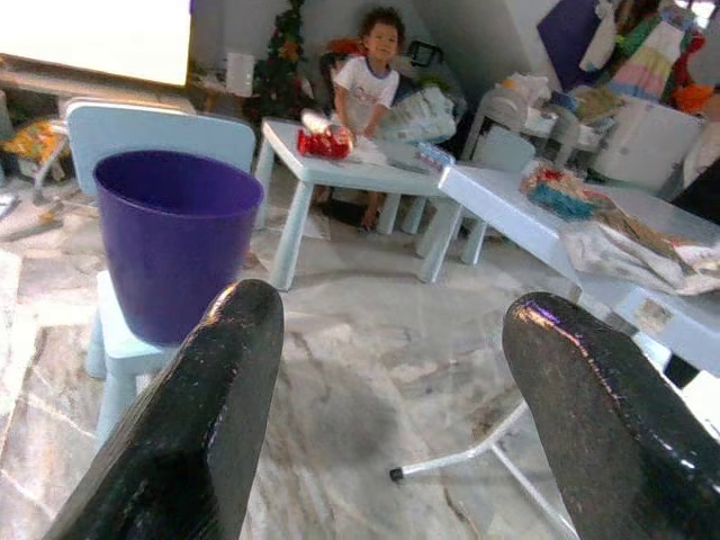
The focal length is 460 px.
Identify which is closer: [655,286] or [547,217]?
[655,286]

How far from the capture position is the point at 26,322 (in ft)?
3.904

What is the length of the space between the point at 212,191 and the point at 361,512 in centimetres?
75.1

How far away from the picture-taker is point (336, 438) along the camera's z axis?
1137 mm

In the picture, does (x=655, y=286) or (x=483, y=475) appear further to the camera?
(x=483, y=475)

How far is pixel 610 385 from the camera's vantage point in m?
0.068

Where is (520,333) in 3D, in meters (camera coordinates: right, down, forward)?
(0.033, 0.014, 0.095)

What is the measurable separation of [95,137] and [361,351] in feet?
3.017

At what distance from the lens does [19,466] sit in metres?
0.888

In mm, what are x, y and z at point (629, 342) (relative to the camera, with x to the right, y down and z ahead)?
(44, 13, 75)

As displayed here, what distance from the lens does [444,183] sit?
2.489ft

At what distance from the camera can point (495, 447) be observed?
105.8cm

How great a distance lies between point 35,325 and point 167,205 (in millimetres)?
599

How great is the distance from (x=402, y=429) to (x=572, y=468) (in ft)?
3.982

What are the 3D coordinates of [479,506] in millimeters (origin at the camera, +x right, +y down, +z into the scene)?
(279, 573, 1084)

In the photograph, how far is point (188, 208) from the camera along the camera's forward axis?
0.934 metres

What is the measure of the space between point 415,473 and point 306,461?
26.2cm

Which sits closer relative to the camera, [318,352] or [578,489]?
[578,489]

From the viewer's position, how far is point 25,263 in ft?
4.508

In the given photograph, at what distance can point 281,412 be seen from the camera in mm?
1160

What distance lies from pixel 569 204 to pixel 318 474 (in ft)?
2.577

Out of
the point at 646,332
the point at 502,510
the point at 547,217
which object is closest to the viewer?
the point at 646,332

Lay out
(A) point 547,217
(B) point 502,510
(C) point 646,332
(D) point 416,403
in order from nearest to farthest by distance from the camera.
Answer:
1. (C) point 646,332
2. (A) point 547,217
3. (B) point 502,510
4. (D) point 416,403
